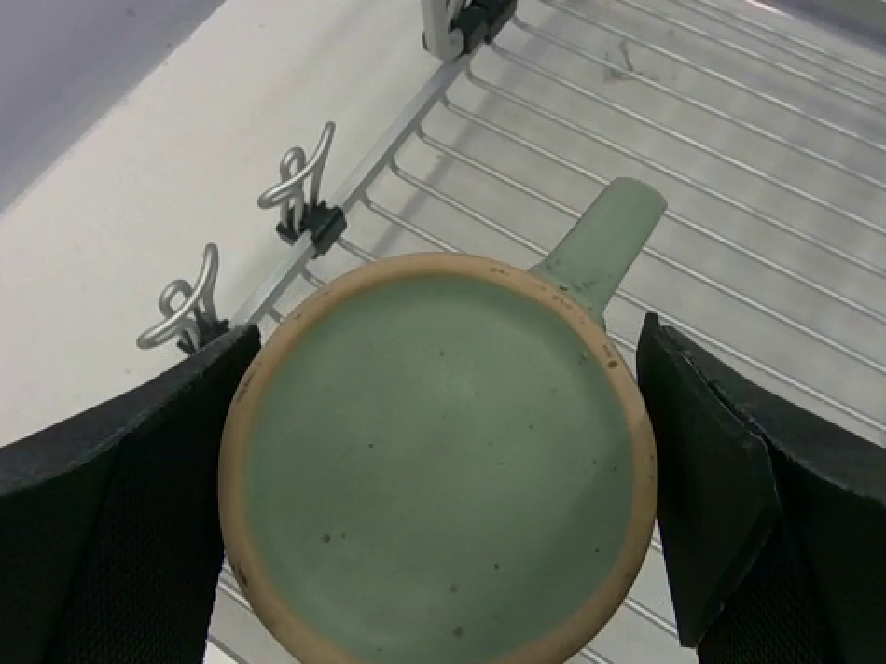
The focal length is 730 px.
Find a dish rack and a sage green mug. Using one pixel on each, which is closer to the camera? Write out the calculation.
Dish rack: at (864, 237), depth ≈ 40.3 cm
Sage green mug: at (437, 452), depth ≈ 11.9 cm
Depths: 11.9 < 40.3
Closer: sage green mug
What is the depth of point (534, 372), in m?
0.12
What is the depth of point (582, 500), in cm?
11.4
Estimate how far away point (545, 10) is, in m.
0.48
